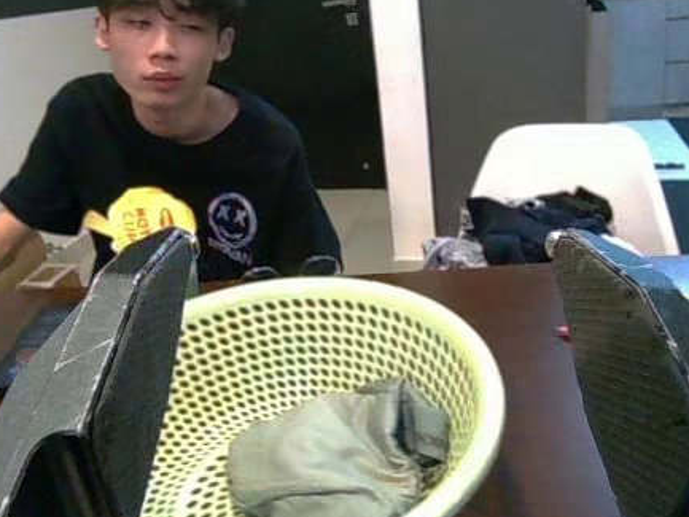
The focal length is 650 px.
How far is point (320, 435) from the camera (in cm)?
47.7
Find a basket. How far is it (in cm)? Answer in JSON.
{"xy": [269, 345], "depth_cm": 56.3}
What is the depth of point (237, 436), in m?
0.50
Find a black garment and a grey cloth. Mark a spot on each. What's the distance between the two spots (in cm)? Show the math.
Black garment: at (249, 191), depth ≈ 97.2 cm
Grey cloth: at (326, 473), depth ≈ 44.7 cm
Offset across the image ≈ 20.8 cm
Depth offset = 97.2 − 44.7 = 52.5 cm
Total distance = √(offset across the image² + depth offset²) = √(20.8² + 52.5²) = 56.5 cm
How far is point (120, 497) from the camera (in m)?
0.07
